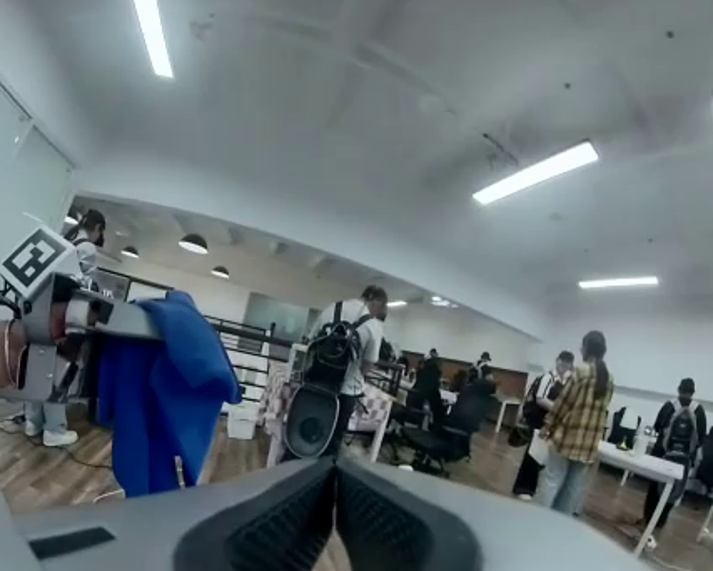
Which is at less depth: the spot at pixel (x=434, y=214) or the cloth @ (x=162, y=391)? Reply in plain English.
Of the two, the spot at pixel (x=434, y=214) and the cloth @ (x=162, y=391), the one nearest the camera is the cloth @ (x=162, y=391).
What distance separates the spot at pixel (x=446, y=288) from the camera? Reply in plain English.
The estimated depth of the spot at pixel (x=446, y=288) from the camera is 3.68 m.
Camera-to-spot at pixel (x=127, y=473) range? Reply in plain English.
The spot at pixel (x=127, y=473) has a depth from the camera of 0.14 m.
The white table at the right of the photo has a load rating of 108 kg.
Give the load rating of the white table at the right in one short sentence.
The white table's load rating is 108 kg.
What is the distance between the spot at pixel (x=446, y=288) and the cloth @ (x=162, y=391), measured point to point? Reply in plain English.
In the real scene, the spot at pixel (x=446, y=288) and the cloth @ (x=162, y=391) are separated by 3.82 m, point to point.
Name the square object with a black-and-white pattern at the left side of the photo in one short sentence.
It is a printed fiducial marker.
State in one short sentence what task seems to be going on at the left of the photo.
A gripper device seems to be handling a piece of blue fabric.
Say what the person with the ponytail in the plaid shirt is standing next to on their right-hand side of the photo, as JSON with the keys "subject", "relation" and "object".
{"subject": "person in plaid shirt", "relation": "next to", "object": "white table"}
